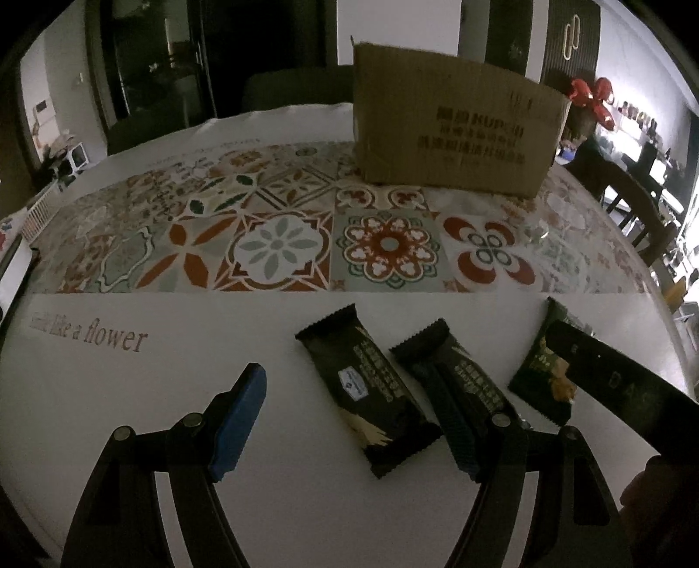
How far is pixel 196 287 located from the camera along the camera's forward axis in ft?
0.602

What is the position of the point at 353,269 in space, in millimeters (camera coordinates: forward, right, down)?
(192, 5, -20)

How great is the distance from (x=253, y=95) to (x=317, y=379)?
2.332 feet

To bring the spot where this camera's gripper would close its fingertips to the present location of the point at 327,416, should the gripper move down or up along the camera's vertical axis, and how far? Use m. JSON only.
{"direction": "down", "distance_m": 0.027}

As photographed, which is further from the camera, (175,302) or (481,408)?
(175,302)

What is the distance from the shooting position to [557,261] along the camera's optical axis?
20.2 cm

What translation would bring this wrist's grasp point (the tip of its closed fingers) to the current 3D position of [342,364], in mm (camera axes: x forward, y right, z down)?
(9, -2, 1)

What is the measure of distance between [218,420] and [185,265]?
0.561ft

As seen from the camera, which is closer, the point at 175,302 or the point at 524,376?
the point at 524,376

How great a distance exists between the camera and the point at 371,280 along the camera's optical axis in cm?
18.5

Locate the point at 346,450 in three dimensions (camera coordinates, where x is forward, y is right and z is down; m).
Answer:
(0.119, 0.000, 0.076)

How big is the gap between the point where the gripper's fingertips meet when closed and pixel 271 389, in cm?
4.5

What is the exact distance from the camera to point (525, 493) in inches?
3.68

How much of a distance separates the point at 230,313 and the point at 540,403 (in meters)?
0.209

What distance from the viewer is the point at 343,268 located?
0.192 metres

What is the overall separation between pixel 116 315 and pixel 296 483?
0.648 ft

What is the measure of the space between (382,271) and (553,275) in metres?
0.162

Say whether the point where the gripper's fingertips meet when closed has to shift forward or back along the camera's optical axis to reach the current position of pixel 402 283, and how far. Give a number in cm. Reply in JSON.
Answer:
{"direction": "forward", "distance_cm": 5.3}

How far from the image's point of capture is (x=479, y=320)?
16.4 cm

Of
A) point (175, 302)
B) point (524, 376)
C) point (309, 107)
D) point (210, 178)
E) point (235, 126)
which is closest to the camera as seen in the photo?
point (524, 376)

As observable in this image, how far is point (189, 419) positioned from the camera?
0.070 m

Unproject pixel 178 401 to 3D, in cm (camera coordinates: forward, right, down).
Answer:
(13.0, -10.1, 6.3)

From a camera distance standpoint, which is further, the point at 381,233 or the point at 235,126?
the point at 235,126

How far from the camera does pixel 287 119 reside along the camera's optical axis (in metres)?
0.455

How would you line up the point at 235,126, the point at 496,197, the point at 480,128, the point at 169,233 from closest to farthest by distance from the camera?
the point at 480,128 → the point at 169,233 → the point at 496,197 → the point at 235,126

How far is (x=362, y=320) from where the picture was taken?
0.165 metres

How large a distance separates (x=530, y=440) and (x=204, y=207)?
322mm
